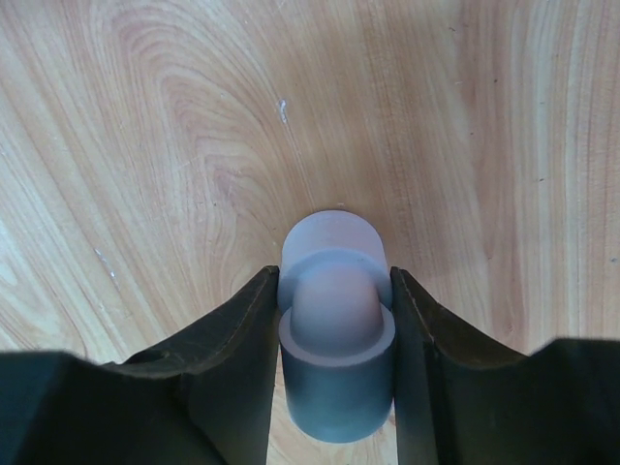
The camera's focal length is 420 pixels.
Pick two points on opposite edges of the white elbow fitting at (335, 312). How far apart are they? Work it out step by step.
True size ≈ 7.3 cm
Edges: (333, 210), (339, 441)
Size in the image = sqrt((339 - 333)^2 + (441 - 210)^2) = 231 px
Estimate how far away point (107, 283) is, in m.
0.157
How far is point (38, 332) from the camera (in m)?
0.166
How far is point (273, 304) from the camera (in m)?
0.121
